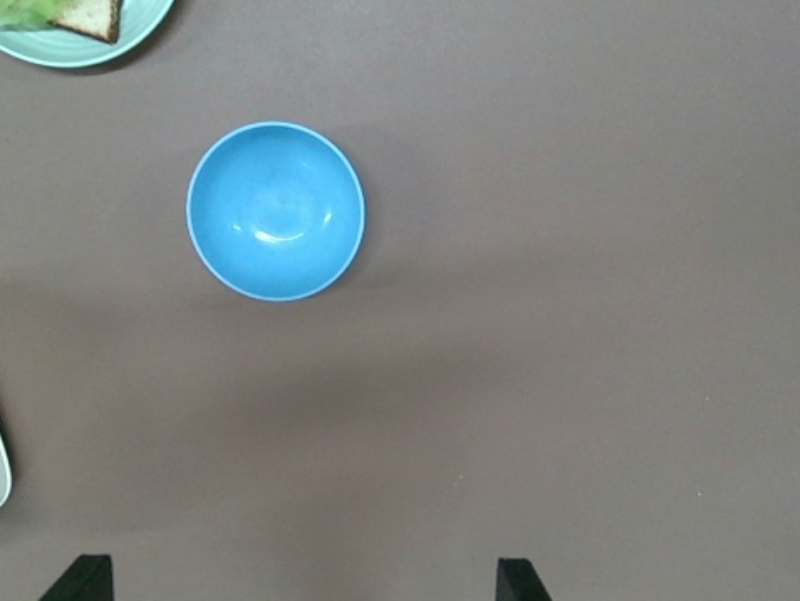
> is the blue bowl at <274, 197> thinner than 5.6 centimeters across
no
